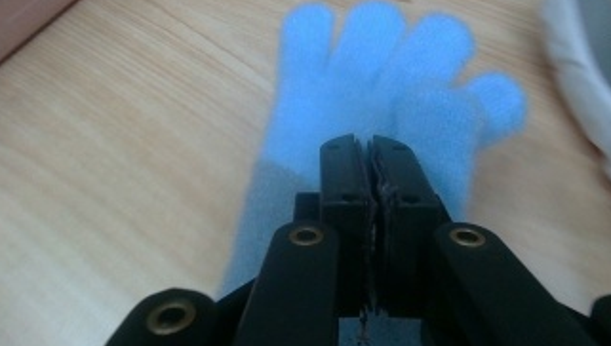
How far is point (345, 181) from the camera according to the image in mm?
68

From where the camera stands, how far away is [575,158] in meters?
0.150

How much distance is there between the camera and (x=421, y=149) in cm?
9.3

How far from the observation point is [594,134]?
0.139 m

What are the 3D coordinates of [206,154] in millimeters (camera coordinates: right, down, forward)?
(-40, -8, 172)

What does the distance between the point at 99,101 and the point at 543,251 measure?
0.631 ft

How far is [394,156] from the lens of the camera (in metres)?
0.076

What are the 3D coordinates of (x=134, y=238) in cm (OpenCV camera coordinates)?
(-6.5, 2.5, 16.0)

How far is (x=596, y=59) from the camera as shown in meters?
0.137

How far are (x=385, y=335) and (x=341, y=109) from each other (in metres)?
0.054

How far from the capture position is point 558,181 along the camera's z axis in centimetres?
14.7

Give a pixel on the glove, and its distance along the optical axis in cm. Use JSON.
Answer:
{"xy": [375, 69], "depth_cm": 10.8}

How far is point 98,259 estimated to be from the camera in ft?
0.521

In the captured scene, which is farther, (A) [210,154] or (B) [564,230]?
(A) [210,154]

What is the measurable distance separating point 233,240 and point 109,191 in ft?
0.190

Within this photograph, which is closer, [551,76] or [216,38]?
[551,76]

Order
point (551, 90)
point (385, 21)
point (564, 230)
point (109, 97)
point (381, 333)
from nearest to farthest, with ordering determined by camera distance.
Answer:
point (381, 333) → point (385, 21) → point (564, 230) → point (551, 90) → point (109, 97)
